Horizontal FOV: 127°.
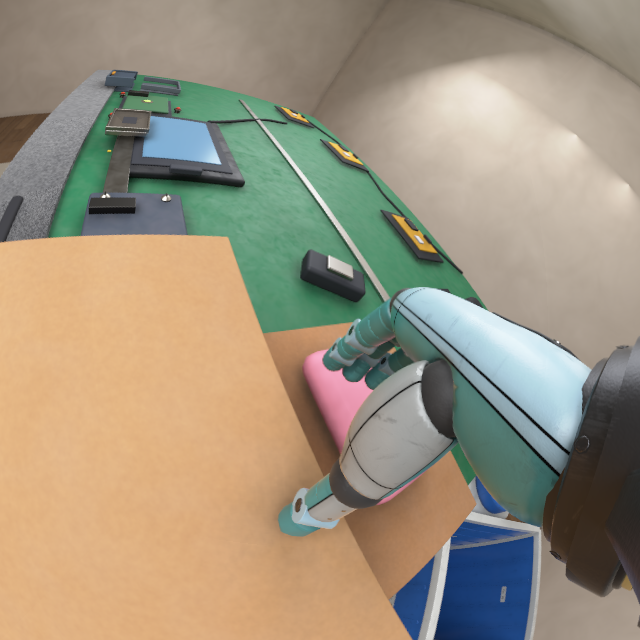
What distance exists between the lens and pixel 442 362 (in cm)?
8.6

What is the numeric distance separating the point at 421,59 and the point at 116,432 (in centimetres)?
335.5

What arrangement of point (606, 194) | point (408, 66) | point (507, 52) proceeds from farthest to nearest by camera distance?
point (408, 66) > point (507, 52) > point (606, 194)

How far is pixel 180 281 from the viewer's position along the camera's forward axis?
0.733 ft

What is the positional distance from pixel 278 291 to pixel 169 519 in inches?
19.98

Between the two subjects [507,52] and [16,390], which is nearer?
[16,390]

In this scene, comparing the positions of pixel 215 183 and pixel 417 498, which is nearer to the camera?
pixel 417 498

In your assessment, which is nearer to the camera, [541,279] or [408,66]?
[541,279]

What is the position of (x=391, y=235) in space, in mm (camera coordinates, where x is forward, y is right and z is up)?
(1107, 287, 339)

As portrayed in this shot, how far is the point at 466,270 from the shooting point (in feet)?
6.636

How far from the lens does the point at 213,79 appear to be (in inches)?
90.46

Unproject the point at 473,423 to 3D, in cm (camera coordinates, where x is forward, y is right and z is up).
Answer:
(6.3, 3.9, -2.6)

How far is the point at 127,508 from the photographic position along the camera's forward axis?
4.42 inches

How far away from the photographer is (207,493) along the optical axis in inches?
5.61

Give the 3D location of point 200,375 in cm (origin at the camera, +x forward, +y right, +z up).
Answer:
(18.7, -8.3, -3.9)

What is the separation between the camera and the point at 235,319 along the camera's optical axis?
0.230m

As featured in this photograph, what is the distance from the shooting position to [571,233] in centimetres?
134.4

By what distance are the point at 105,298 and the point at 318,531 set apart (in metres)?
0.226

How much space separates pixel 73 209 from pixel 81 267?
0.467 metres

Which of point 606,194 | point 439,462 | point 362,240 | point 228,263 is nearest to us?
point 228,263

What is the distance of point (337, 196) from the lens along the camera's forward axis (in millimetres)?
1081

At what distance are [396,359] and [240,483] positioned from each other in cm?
14.2

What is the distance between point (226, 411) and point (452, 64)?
3.073 metres
